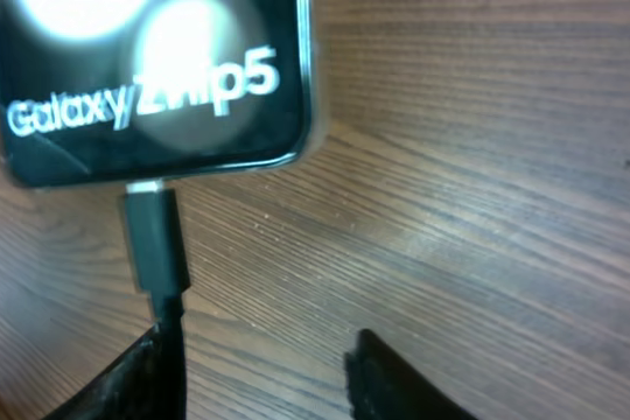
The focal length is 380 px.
Can you tell me how I should move the hand, sideways, vertically and forward or back, to get to the phone? Answer: 2.1 centimetres to the left / 6.3 centimetres up / 0.6 centimetres back
